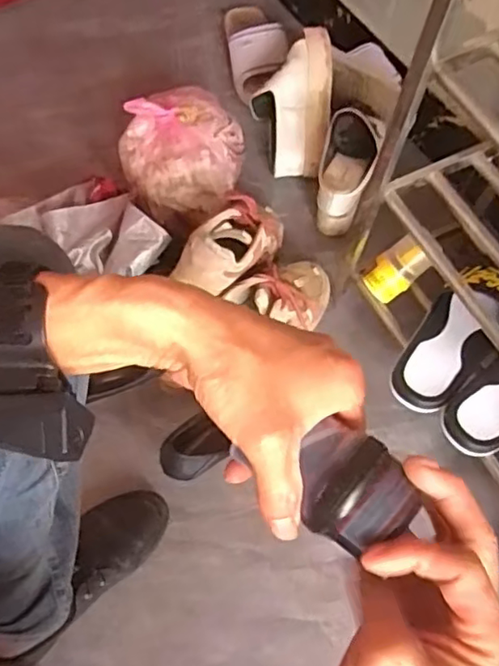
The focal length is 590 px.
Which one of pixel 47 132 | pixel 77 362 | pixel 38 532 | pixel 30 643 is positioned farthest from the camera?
pixel 47 132

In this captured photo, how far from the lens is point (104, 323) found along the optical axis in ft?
0.927

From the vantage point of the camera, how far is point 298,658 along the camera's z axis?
66.2cm

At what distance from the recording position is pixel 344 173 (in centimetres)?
93.4

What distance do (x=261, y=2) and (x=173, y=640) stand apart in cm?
115.6

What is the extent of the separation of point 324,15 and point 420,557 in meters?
1.109

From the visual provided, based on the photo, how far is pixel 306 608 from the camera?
27.50 inches

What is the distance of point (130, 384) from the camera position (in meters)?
0.759

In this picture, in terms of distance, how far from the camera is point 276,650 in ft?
2.181

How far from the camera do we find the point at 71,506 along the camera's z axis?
53.6cm

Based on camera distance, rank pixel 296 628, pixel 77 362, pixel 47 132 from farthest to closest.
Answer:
1. pixel 47 132
2. pixel 296 628
3. pixel 77 362

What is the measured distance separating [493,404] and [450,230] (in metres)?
0.285

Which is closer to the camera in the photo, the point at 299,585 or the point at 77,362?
the point at 77,362

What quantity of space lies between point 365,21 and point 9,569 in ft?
3.322

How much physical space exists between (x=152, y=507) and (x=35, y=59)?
91.4 centimetres

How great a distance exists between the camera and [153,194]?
91.7 centimetres

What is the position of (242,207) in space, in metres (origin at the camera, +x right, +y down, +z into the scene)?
(-0.014, -0.154, 0.807)

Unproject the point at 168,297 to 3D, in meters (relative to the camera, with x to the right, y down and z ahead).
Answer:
(-0.039, -0.014, 0.281)

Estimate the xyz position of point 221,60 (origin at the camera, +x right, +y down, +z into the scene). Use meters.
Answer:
(-0.060, -0.483, 1.178)

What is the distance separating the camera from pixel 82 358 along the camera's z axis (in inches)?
11.76

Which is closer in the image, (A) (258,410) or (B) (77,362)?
(A) (258,410)

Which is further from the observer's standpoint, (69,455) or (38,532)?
(38,532)

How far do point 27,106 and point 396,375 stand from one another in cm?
84.8
